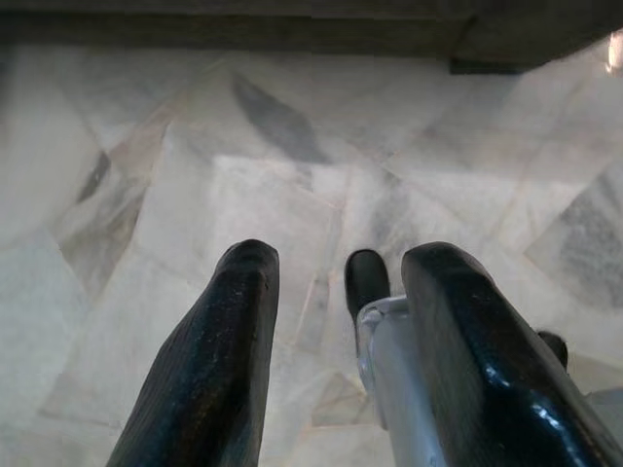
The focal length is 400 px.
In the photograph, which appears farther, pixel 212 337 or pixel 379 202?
pixel 379 202

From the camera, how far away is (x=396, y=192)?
0.652 metres

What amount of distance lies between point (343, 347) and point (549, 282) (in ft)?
1.153

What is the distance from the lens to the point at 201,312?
0.217ft

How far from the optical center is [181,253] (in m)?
0.672

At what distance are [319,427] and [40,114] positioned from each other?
30.72 inches

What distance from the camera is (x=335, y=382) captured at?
2.105ft

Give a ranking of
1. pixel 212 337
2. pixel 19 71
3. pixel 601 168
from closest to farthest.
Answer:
pixel 212 337, pixel 601 168, pixel 19 71

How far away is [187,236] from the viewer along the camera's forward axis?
0.673 m

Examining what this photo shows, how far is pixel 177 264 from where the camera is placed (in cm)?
67.1

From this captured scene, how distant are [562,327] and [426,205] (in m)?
0.293

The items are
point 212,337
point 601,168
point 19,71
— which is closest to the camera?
point 212,337

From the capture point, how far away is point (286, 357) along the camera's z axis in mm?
649

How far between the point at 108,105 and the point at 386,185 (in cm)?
53.2

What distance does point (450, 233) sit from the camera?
25.38 inches

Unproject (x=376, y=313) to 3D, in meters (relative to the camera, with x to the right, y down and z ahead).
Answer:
(0.043, 0.058, 0.277)

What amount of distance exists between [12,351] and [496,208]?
0.865 meters

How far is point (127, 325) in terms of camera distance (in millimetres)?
672

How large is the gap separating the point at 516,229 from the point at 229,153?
49.5cm

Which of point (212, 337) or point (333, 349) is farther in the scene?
point (333, 349)

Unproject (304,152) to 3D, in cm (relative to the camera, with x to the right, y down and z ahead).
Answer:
(-1.9, -13.4, 66.6)

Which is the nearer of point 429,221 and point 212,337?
point 212,337

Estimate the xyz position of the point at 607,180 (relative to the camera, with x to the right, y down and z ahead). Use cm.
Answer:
(47.6, -8.3, 63.7)
